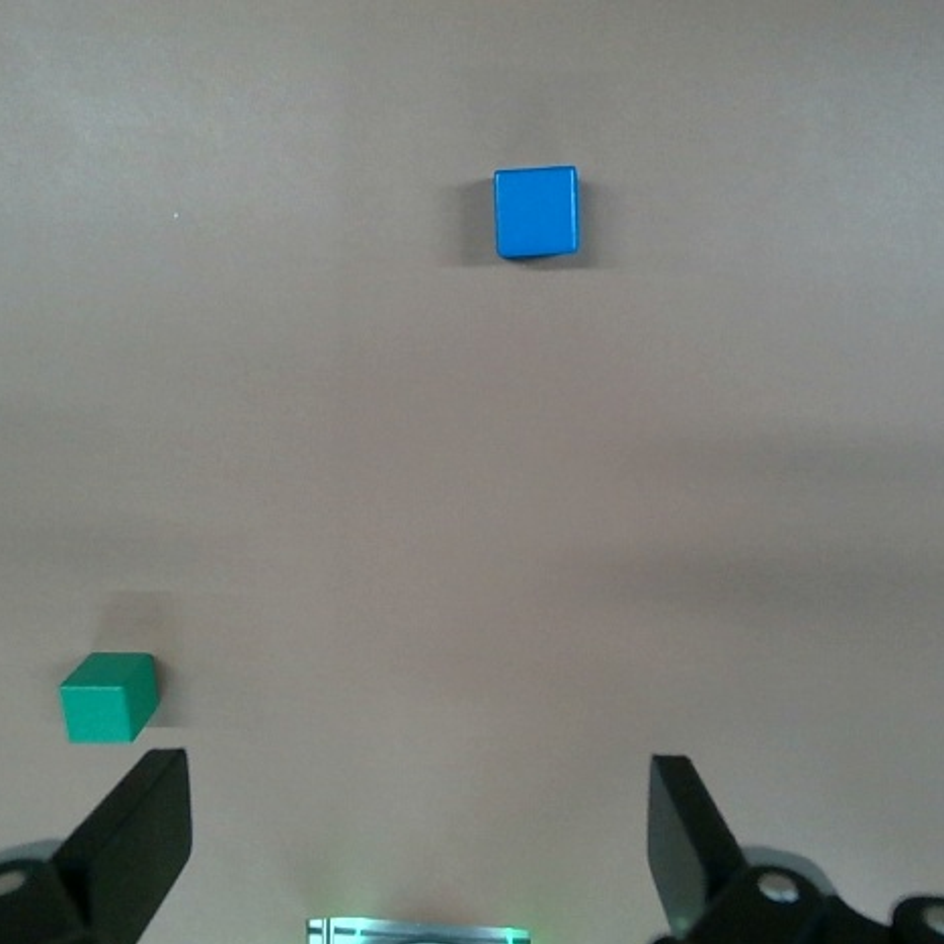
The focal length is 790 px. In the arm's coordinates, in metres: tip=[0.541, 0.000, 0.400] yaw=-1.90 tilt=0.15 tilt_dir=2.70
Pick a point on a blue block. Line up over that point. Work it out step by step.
Blue block: at (535, 197)
Going straight down, the gripper lands at: (466, 423)
Offset right in the picture ≈ 0.044 m
Offset up in the picture ≈ 0.146 m
Picture right, in the arm's axes = (cos(yaw), sin(yaw)) = (cos(-1.90), sin(-1.90)) = (-0.323, -0.946)
Picture up, in the arm's axes = (-sin(yaw), cos(yaw)) = (0.946, -0.323)
Move = offset right * picture right + offset up * picture up = 0.044 * (-0.323, -0.946) + 0.146 * (0.946, -0.323) = (0.124, -0.089) m
New position = tip + move = (0.541, 0.000) + (0.124, -0.089) = (0.665, -0.089) m
Length of the move = sqrt(0.124^2 + (-0.089)^2) = 0.153 m
Already lined up (within 0.02 m)? 0.153 >= 0.02, so no
